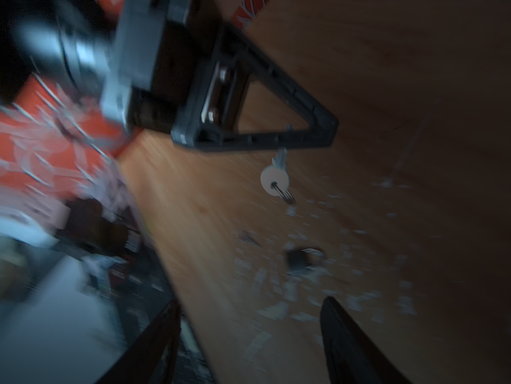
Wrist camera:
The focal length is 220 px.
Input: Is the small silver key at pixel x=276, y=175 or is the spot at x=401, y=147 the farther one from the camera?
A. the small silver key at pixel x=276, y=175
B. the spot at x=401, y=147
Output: B. the spot at x=401, y=147
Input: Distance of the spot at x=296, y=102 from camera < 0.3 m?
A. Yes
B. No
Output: A. Yes
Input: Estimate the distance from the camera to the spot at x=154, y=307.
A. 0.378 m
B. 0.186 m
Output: A. 0.378 m
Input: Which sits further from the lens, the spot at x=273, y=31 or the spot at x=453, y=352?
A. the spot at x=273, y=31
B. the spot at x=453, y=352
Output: A. the spot at x=273, y=31
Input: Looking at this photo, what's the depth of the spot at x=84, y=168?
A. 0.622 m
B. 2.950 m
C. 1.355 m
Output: A. 0.622 m
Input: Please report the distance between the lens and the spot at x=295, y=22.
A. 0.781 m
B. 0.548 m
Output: B. 0.548 m
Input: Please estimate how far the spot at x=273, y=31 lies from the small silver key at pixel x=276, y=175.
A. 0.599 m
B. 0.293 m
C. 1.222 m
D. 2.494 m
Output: A. 0.599 m
